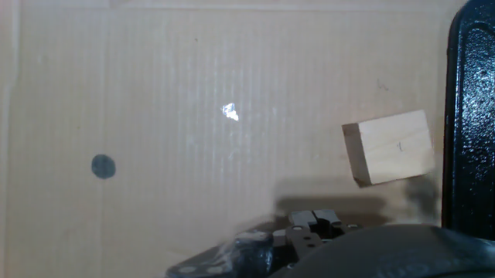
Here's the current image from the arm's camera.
which one is more distant the small tan block or the cardboard at 134,66 cardboard
the small tan block how wide
Give it in centimeters. No need to be exact. Digits only. 6
